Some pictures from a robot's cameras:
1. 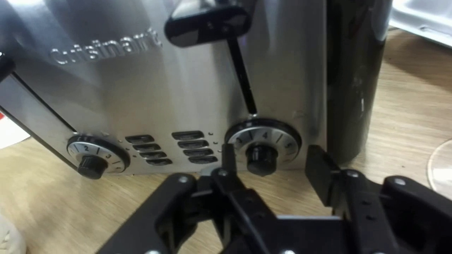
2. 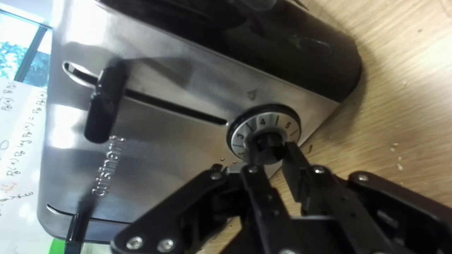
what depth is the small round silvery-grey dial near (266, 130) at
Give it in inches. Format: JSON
{"value_in": 6.3}
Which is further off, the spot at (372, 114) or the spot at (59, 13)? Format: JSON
{"value": "spot at (372, 114)"}
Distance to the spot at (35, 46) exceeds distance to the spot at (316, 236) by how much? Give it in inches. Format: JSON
{"value_in": 108.3}
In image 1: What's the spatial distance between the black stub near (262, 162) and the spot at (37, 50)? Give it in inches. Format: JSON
{"value_in": 5.5}
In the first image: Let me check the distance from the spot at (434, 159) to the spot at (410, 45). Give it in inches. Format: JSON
{"value_in": 5.2}
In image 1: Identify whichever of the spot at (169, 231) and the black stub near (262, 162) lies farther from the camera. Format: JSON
{"value": "black stub near (262, 162)"}
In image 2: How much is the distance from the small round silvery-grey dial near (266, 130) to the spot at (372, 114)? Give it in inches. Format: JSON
{"value_in": 2.6}
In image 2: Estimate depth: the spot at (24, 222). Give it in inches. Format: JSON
{"value_in": 27.9}
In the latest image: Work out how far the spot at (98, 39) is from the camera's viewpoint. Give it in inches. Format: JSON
{"value_in": 4.7}
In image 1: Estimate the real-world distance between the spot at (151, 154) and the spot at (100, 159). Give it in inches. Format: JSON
{"value_in": 1.5}
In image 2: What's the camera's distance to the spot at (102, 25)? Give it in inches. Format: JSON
{"value_in": 4.5}
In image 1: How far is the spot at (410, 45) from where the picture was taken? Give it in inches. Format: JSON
{"value_in": 10.2}
